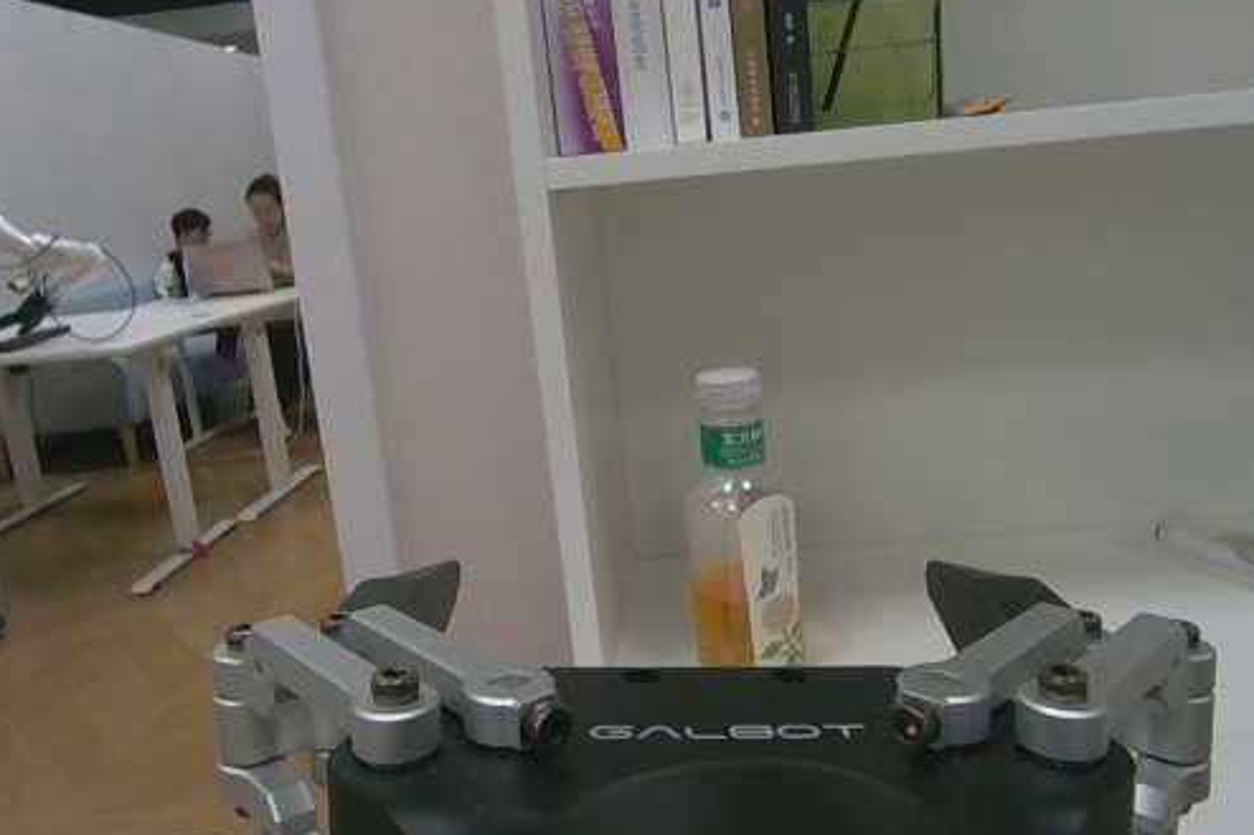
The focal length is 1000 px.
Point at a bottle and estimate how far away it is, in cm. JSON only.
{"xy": [737, 521], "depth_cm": 61.5}
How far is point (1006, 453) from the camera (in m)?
0.837
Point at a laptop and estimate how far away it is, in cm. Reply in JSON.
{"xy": [229, 267], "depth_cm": 436.1}
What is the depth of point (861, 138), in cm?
56.1
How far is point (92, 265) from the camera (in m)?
2.906
